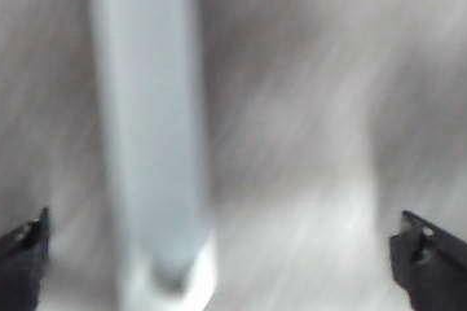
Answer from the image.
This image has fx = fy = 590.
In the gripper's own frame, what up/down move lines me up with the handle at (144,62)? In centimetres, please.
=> Up by 3.5 cm.
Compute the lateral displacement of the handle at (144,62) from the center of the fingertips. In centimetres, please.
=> Left by 1.9 cm.
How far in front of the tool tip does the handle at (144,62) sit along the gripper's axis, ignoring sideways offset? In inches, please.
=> ~0.6 in.
